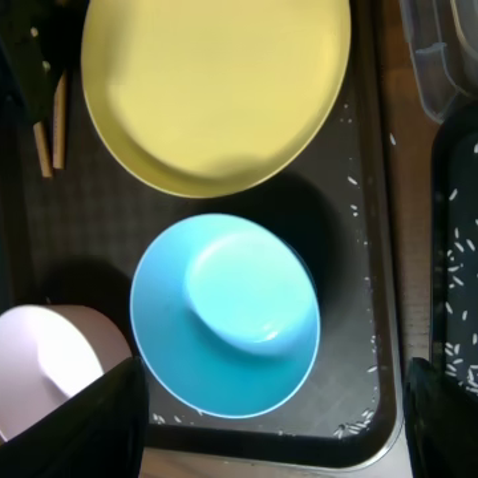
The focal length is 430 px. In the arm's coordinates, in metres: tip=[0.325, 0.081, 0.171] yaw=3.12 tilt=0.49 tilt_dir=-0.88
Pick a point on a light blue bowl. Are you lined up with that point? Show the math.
Light blue bowl: pixel (223, 296)
Spot straight below the gripper: (367, 276)
Offset right in the picture ≈ -0.096 m
Offset up in the picture ≈ -0.019 m
Picture right, in the arm's axes = (cos(yaw), sin(yaw)) = (cos(3.12), sin(3.12)) = (-1.000, 0.022)
Picture up, in the arm's axes = (-sin(yaw), cos(yaw)) = (-0.022, -1.000)
Move = offset right × picture right + offset up × picture up = -0.096 × (-1.000, 0.022) + (-0.019) × (-0.022, -1.000) = (0.096, 0.017) m
New position = tip + move = (0.325, 0.081) + (0.096, 0.017) = (0.421, 0.098) m
Length of the move = √(0.096² + 0.017²) = 0.097 m
Lined up (within 0.02 m)? 0.097 ≥ 0.02, so no
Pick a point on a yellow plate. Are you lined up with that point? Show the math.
Yellow plate: pixel (214, 73)
Spot straight below the gripper: (367, 276)
Offset right in the picture ≈ -0.099 m
Offset up in the picture ≈ 0.128 m
Picture right, in the arm's axes = (cos(yaw), sin(yaw)) = (cos(3.12), sin(3.12)) = (-1.000, 0.022)
Picture up, in the arm's axes = (-sin(yaw), cos(yaw)) = (-0.022, -1.000)
Move = offset right × picture right + offset up × picture up = -0.099 × (-1.000, 0.022) + 0.128 × (-0.022, -1.000) = (0.096, -0.130) m
New position = tip + move = (0.325, 0.081) + (0.096, -0.130) = (0.421, -0.049) m
Length of the move = √(0.096² + (-0.130)²) = 0.162 m
Lined up (within 0.02 m)? 0.162 ≥ 0.02, so no
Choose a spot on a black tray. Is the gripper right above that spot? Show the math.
Black tray: pixel (84, 218)
Spot straight below the gripper: (367, 276)
Offset right in the picture ≈ -0.214 m
Offset up in the picture ≈ 0.032 m
Picture right, in the arm's axes = (cos(yaw), sin(yaw)) = (cos(3.12), sin(3.12)) = (-1.000, 0.022)
Picture up, in the arm's axes = (-sin(yaw), cos(yaw)) = (-0.022, -1.000)
Move = offset right × picture right + offset up × picture up = -0.214 × (-1.000, 0.022) + 0.032 × (-0.022, -1.000) = (0.213, -0.037) m
New position = tip + move = (0.325, 0.081) + (0.213, -0.037) = (0.538, 0.044) m
Length of the move = √(0.213² + (-0.037)²) = 0.216 m
Lined up (within 0.02 m)? 0.216 ≥ 0.02, so no
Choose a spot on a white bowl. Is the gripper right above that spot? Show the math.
White bowl: pixel (55, 345)
Spot straight below the gripper: (367, 276)
Offset right in the picture ≈ -0.243 m
Offset up in the picture ≈ -0.069 m
Picture right, in the arm's axes = (cos(yaw), sin(yaw)) = (cos(3.12), sin(3.12)) = (-1.000, 0.022)
Picture up, in the arm's axes = (-sin(yaw), cos(yaw)) = (-0.022, -1.000)
Move = offset right × picture right + offset up × picture up = -0.243 × (-1.000, 0.022) + (-0.069) × (-0.022, -1.000) = (0.245, 0.064) m
New position = tip + move = (0.325, 0.081) + (0.245, 0.064) = (0.570, 0.145) m
Length of the move = √(0.245² + 0.064²) = 0.253 m
Lined up (within 0.02 m)? 0.253 ≥ 0.02, so no
